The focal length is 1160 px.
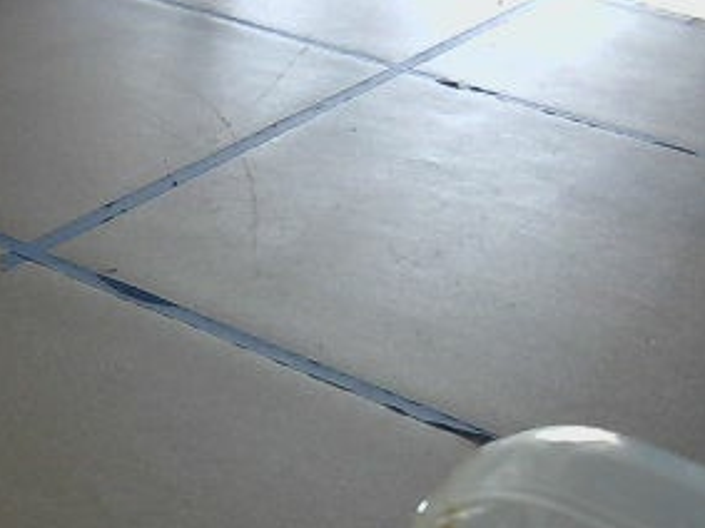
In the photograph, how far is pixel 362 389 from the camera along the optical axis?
44.5 cm

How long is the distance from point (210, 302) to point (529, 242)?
7.44 inches

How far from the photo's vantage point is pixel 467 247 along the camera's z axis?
58.4 centimetres

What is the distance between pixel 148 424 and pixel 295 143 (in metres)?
0.305

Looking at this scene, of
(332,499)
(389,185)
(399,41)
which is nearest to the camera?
(332,499)

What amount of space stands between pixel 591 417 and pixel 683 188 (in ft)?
0.967

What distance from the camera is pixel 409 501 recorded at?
0.386 metres

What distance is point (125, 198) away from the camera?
22.40 inches

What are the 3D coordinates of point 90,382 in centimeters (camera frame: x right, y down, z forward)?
(-9.6, 4.3, 41.6)

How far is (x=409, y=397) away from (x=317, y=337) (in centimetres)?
5.1

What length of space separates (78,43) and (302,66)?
0.497 feet

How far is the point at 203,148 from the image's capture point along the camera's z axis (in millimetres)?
647

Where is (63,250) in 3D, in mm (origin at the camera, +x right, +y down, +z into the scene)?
(-128, -7, 507)

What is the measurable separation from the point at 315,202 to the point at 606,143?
244 millimetres

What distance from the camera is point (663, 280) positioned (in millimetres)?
586

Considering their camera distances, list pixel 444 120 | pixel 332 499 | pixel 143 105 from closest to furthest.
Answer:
pixel 332 499 → pixel 143 105 → pixel 444 120

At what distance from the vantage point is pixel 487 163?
696 mm

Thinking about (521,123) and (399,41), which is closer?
(521,123)

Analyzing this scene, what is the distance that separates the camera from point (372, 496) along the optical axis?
1.262 ft

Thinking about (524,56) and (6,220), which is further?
(524,56)

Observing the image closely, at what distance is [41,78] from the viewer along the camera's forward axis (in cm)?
70.7

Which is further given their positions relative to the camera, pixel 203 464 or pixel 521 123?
pixel 521 123

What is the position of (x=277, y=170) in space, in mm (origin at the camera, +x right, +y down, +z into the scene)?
(-41, -50, 634)
